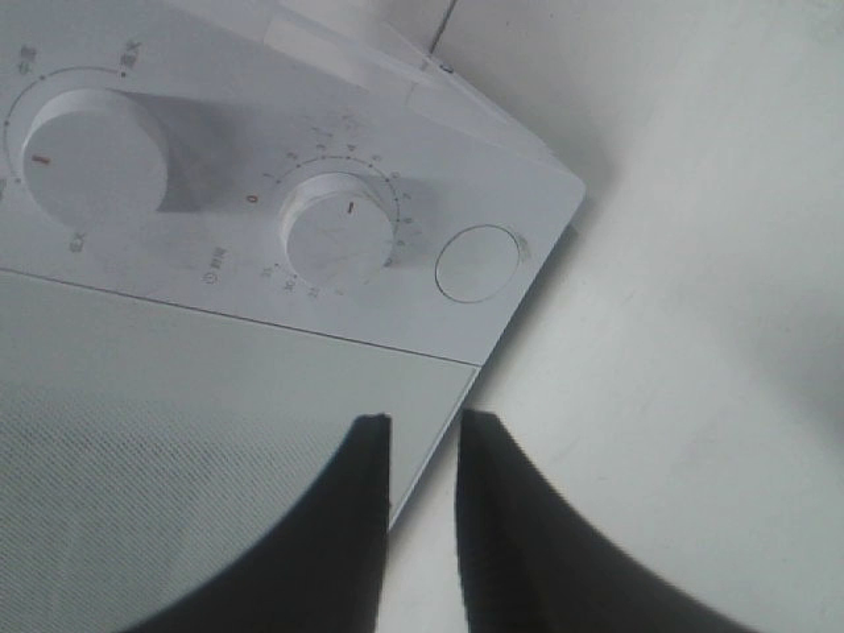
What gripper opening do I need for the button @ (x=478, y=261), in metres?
Roughly 0.035 metres.
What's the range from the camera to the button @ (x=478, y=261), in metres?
Close to 0.258 metres.
